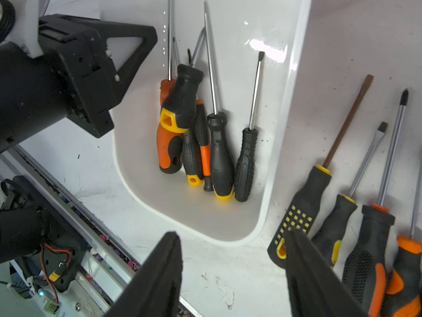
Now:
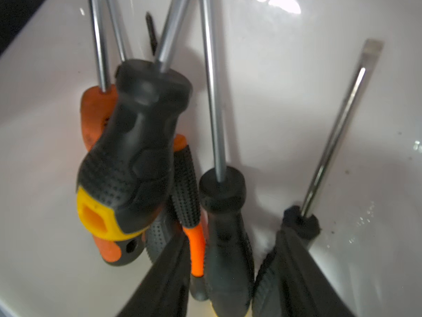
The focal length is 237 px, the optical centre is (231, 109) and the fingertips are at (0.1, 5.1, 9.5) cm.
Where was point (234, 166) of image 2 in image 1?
[221, 111]
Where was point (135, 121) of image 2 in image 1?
[184, 82]
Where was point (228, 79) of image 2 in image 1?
[217, 72]
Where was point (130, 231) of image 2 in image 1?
[181, 127]
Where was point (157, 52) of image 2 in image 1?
[191, 61]
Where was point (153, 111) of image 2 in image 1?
[190, 79]
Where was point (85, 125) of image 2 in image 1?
[162, 92]
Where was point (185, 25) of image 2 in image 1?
[200, 52]
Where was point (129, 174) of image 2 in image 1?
[181, 102]
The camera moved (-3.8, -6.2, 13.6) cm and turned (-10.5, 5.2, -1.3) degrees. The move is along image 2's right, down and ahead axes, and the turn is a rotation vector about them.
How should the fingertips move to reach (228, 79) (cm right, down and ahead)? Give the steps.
Same point in image 1: (217, 72)
Lens distortion: small, but non-square pixels can throw off triangulation
Depth by eye: about 9.5 cm
Right of the camera = (x - centre x) * depth / focal length = (228 - 231) * 9.5 / 237 = -0.1 cm
Down from the camera = (y - centre y) * depth / focal length = (79 - 109) * 9.5 / 237 = -1.2 cm
Offset = (right, down, depth) - fingertips = (-0.1, -1.2, 9.5) - (0.1, 5.1, 9.5) = (-0.2, -6.3, 0.0) cm
If I closed now, would that point be between the fingertips? no
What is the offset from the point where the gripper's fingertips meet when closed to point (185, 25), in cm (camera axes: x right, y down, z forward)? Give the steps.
Same point in image 1: (200, 52)
Lens distortion: small, but non-square pixels can throw off triangulation
Depth by eye: about 9.2 cm
Right of the camera: about -1.8 cm
Down from the camera: about -3.1 cm
Offset = (right, down, depth) - fingertips = (-1.8, -3.1, 9.2) - (0.1, 5.1, 9.5) = (-1.9, -8.2, -0.3) cm
If I closed now, would that point be between the fingertips? no
